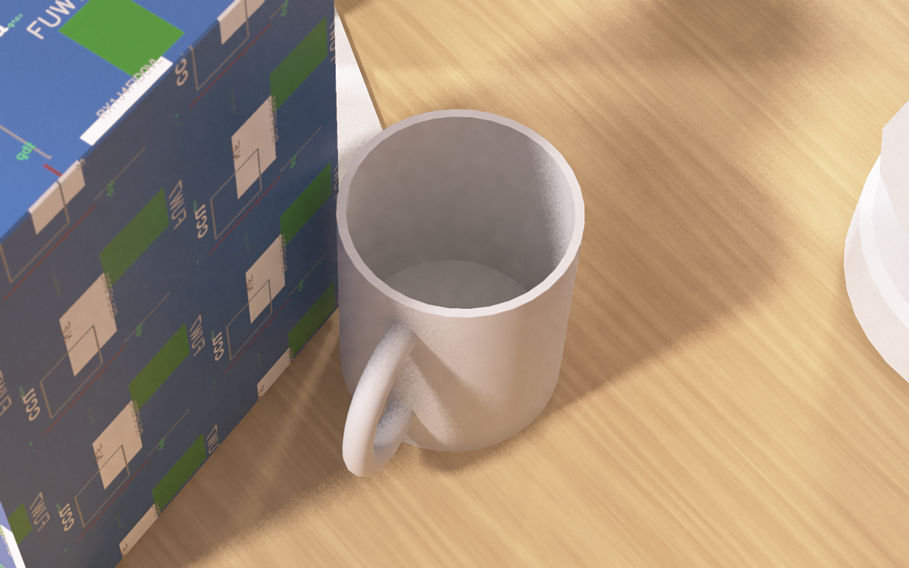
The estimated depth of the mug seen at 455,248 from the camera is seventy-two centimetres.
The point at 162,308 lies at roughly fifty-eight centimetres from the camera.
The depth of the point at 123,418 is sixty centimetres.
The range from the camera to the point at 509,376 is sixty-five centimetres.
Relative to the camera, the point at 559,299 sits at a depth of sixty-three centimetres.
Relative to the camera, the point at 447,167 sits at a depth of sixty-seven centimetres.
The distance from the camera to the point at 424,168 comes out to sixty-seven centimetres.
